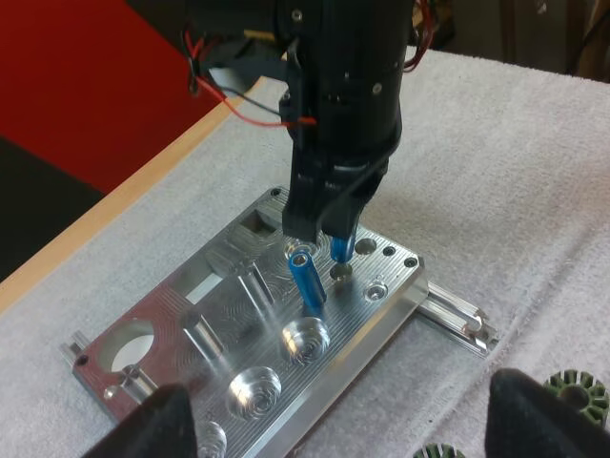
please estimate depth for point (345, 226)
0.38 m.
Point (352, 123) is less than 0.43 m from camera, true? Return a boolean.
True
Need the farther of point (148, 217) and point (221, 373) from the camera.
Point (148, 217).
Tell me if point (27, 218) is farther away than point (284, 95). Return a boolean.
True
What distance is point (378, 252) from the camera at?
0.46 m.
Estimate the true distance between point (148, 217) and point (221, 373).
0.29 m.
